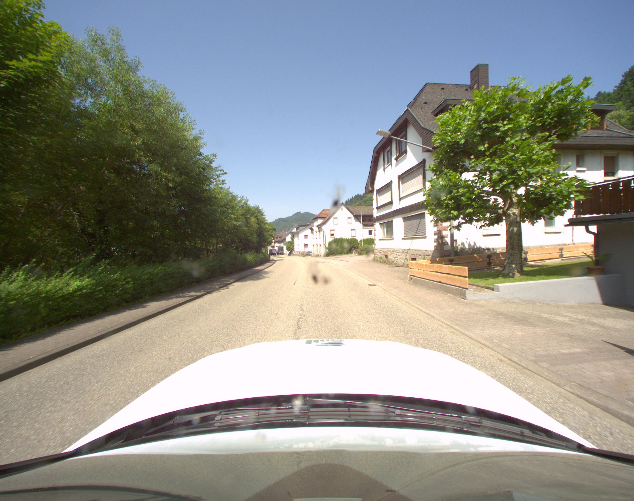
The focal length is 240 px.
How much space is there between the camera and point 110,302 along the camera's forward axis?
6.75 m

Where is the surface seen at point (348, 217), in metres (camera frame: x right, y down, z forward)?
(6.29, -7.19, 54.43)

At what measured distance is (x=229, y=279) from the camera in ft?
45.2

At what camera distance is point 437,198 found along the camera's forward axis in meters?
7.91

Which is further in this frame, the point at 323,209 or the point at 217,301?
the point at 323,209

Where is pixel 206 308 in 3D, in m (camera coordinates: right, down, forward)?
(-3.40, 1.73, 6.99)

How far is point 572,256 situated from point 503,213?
293 inches

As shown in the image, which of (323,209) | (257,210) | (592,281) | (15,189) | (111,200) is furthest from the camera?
(323,209)

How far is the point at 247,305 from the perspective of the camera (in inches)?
274

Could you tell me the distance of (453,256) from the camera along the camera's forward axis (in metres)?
10.5

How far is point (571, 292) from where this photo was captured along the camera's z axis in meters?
6.45

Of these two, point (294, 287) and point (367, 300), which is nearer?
point (367, 300)

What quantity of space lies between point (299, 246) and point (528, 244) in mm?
69229

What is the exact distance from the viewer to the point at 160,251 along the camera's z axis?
1308 centimetres

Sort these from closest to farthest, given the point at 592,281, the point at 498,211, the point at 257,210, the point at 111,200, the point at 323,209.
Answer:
1. the point at 592,281
2. the point at 498,211
3. the point at 111,200
4. the point at 257,210
5. the point at 323,209

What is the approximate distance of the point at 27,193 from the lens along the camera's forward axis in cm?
623

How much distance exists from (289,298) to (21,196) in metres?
7.31

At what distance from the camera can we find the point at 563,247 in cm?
1160

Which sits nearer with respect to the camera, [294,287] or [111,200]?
[294,287]

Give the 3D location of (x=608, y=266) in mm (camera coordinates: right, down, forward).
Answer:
(8293, 492, 6856)

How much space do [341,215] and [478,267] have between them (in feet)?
145

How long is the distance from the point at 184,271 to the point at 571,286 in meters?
13.4

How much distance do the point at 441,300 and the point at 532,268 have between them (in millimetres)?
5195
